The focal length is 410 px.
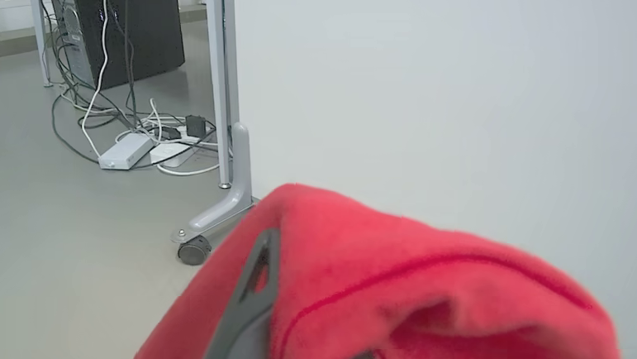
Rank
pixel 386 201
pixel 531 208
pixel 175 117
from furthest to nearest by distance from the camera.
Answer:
pixel 175 117
pixel 386 201
pixel 531 208

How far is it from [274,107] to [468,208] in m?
0.38

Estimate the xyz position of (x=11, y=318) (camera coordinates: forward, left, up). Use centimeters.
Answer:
(64.5, 53.8, -24.1)

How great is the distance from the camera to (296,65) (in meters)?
0.70

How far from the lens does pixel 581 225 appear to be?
0.53 m

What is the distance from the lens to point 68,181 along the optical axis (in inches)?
41.52

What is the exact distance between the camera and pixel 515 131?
1.752 feet

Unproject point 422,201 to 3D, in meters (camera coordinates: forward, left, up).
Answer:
(0.648, -0.163, -0.035)

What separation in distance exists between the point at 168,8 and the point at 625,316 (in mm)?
2016

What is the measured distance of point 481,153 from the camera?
570 mm

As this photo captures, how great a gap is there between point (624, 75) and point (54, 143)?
1.42 meters

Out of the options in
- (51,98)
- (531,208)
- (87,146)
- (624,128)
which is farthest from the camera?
(51,98)

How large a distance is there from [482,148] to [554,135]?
8.6cm

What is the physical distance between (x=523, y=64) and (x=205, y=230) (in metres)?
0.62

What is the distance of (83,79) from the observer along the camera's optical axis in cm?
165.5

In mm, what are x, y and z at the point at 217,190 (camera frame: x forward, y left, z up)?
(1068, 270, -30)

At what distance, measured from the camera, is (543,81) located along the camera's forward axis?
497mm

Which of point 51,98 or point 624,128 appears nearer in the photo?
point 624,128

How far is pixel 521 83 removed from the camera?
1.679 ft

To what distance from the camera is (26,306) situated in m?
0.67

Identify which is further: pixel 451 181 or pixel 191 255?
pixel 191 255

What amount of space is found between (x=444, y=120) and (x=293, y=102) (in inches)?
10.57

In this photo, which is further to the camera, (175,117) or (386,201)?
(175,117)
